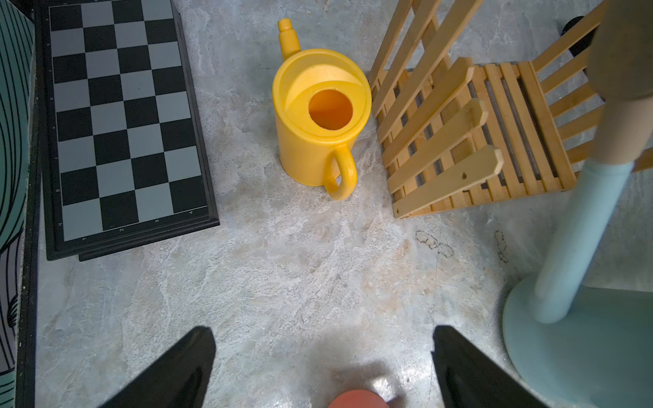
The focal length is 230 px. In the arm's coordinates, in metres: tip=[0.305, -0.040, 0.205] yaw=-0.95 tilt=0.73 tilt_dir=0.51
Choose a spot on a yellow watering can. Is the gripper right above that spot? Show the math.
Yellow watering can: pixel (320, 88)
Going straight down, the gripper lands at: (307, 293)
Gap right in the image ≈ 0.007 m
Gap up in the image ≈ 0.180 m
Image right, in the arm's axes = (cos(yaw), sin(yaw)) = (cos(-0.95), sin(-0.95)) = (0.582, -0.813)
Image up, in the arm's axes = (-sin(yaw), cos(yaw)) = (0.813, 0.582)
Move = gap right × image right + gap up × image up = 0.007 × (0.582, -0.813) + 0.180 × (0.813, 0.582) = (0.150, 0.099) m
Target = tip + move = (0.305, -0.040) + (0.150, 0.099) = (0.455, 0.059) m
Length of the move = √(0.150² + 0.099²) = 0.180 m
Lined up (within 0.02 m)? 0.180 ≥ 0.02, so no
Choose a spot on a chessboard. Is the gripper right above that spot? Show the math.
Chessboard: pixel (128, 190)
Going straight down, the gripper lands at: (307, 293)
Gap right in the image ≈ -0.200 m
Gap up in the image ≈ 0.107 m
Image right, in the arm's axes = (cos(yaw), sin(yaw)) = (cos(-0.95), sin(-0.95)) = (0.582, -0.813)
Image up, in the arm's axes = (-sin(yaw), cos(yaw)) = (0.813, 0.582)
Move = gap right × image right + gap up × image up = -0.200 × (0.582, -0.813) + 0.107 × (0.813, 0.582) = (-0.029, 0.225) m
Target = tip + move = (0.305, -0.040) + (-0.029, 0.225) = (0.276, 0.185) m
Length of the move = √((-0.029)² + 0.225²) = 0.227 m
Lined up (within 0.02 m)? 0.227 ≥ 0.02, so no
